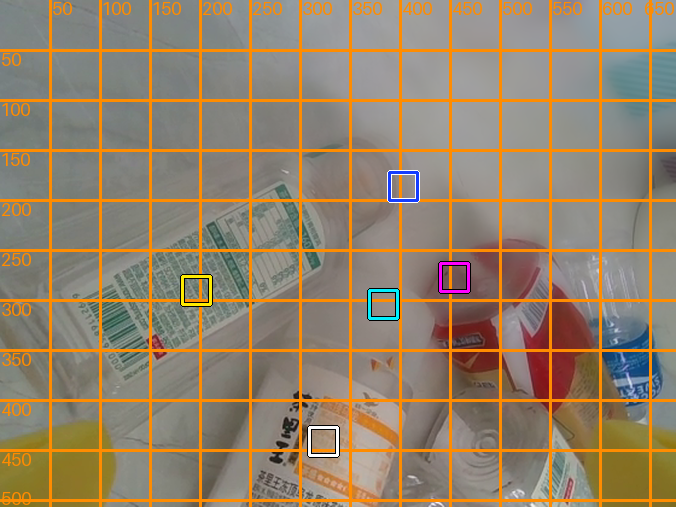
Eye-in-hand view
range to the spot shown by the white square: 15 cm
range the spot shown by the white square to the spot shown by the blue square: 16 cm
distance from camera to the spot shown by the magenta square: 27 cm
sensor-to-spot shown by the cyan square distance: 18 cm
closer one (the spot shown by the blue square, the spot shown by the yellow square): the spot shown by the yellow square
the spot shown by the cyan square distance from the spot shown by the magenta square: 10 cm
